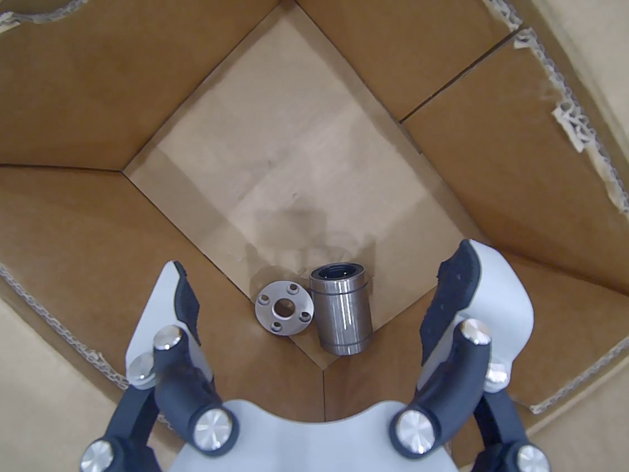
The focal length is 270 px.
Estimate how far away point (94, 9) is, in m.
0.116
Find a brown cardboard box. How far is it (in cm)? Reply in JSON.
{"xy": [276, 168], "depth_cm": 24.5}
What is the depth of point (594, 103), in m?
0.087
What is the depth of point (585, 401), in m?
0.117
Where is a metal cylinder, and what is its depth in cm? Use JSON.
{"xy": [340, 293], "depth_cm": 21.8}
